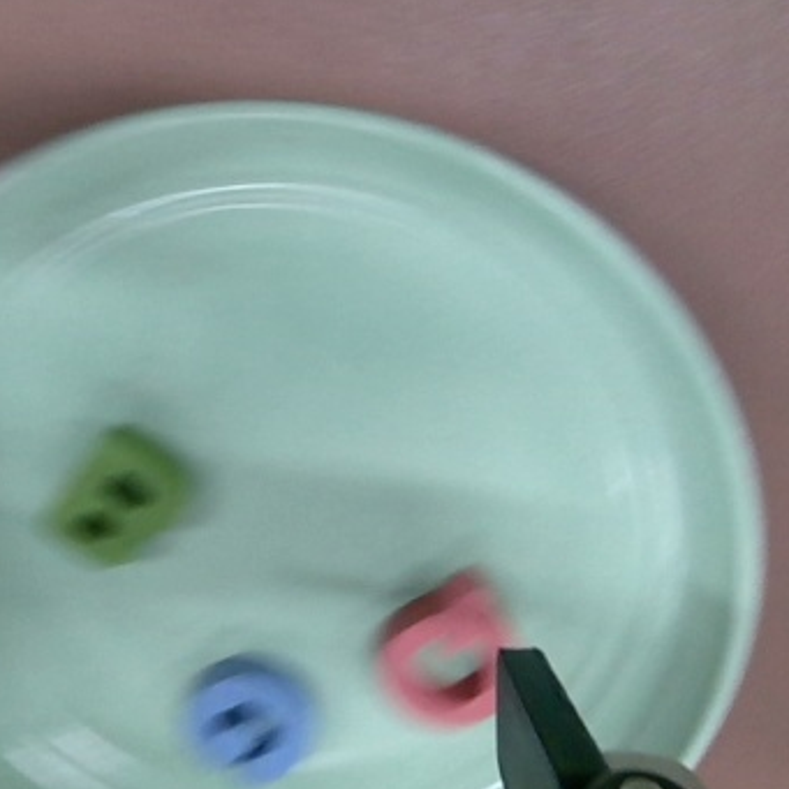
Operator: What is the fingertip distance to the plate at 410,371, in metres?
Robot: 0.071
